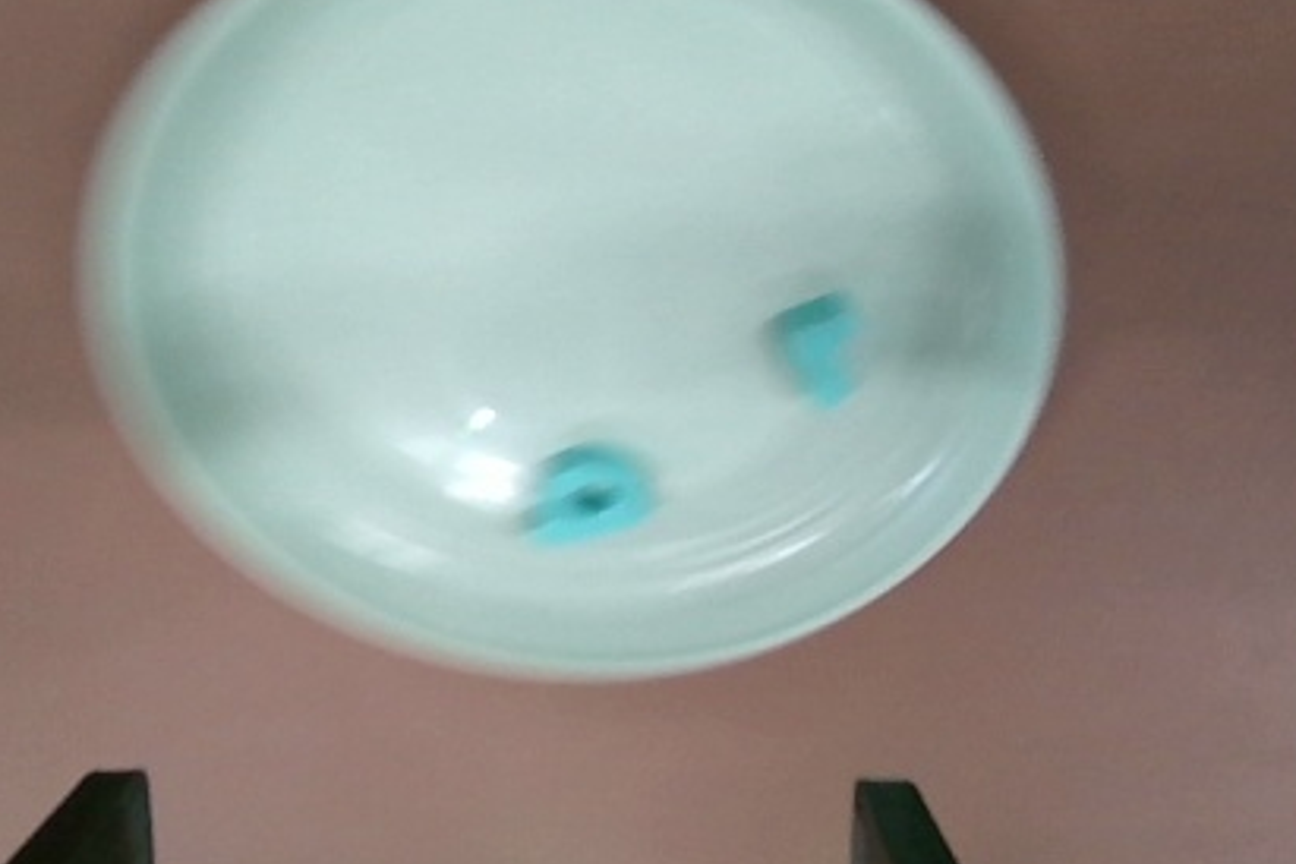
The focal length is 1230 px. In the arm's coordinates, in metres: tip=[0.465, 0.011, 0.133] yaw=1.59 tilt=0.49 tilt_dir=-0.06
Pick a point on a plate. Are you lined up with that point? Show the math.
Plate: pixel (575, 256)
Where the gripper would land: (563, 286)
Gap right in the picture ≈ 0.002 m
Gap up in the picture ≈ 0.008 m
Picture right, in the arm's axes = (cos(yaw), sin(yaw)) = (cos(1.59), sin(1.59)) = (-0.019, 1.000)
Picture up, in the arm's axes = (-sin(yaw), cos(yaw)) = (-1.000, -0.019)
Move = gap right * picture right + gap up * picture up = 0.002 * (-0.019, 1.000) + 0.008 * (-1.000, -0.019) = (-0.008, 0.002) m
Goal = tip + move = (0.465, 0.011) + (-0.008, 0.002) = (0.457, 0.013) m
Distance to move = sqrt((-0.008)^2 + 0.002^2) = 0.008 m
Lined up (within 0.02 m)? 0.008 < 0.02, so yes
